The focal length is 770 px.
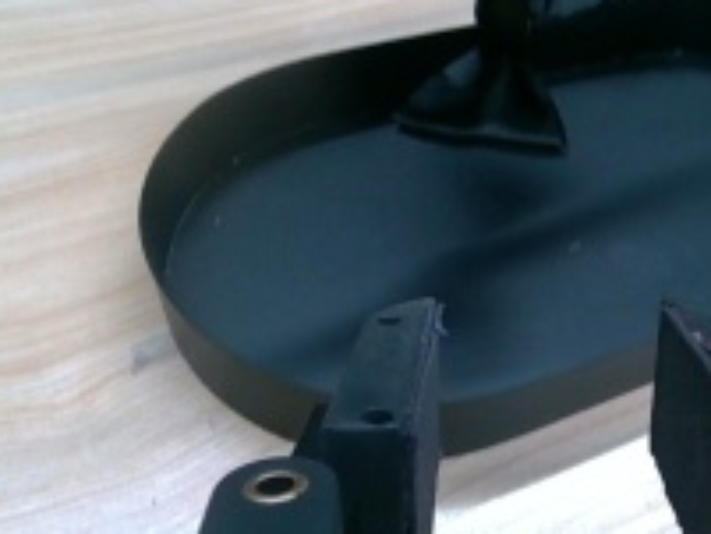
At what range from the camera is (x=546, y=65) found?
1.064 feet

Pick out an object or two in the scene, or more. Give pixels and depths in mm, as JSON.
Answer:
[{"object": "tray wall", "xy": [245, 383], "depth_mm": 202}]

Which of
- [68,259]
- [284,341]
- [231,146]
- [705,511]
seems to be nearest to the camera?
[705,511]

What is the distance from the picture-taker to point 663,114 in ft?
1.018

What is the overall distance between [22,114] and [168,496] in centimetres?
17.4

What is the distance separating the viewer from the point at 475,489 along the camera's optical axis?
0.657 feet

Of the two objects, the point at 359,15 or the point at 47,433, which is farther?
the point at 359,15

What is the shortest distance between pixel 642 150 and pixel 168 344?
0.191 metres

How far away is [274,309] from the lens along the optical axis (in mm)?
241

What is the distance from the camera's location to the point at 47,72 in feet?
1.077

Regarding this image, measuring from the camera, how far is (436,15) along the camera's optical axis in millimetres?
365

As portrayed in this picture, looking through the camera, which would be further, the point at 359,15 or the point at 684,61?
the point at 359,15

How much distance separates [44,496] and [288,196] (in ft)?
0.405

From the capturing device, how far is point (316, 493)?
70mm

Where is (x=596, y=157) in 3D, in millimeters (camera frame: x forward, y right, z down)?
(291, 94, -43)

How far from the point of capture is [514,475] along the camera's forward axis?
7.97 inches

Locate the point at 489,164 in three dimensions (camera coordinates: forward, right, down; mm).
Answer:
(287, 51, -38)

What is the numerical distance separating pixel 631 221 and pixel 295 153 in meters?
0.125
